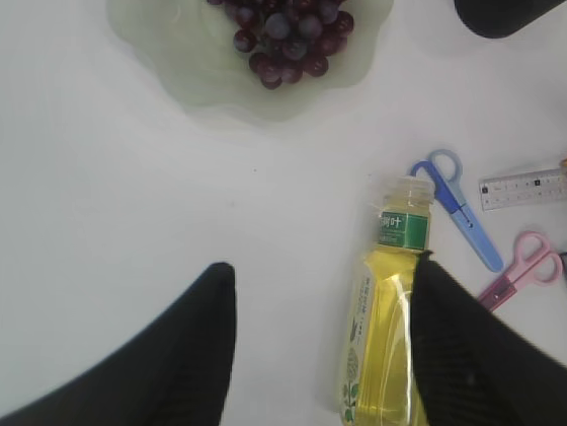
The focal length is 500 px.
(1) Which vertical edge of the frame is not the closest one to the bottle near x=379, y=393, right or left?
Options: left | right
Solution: left
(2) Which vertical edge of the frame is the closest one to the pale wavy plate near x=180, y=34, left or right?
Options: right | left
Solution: left
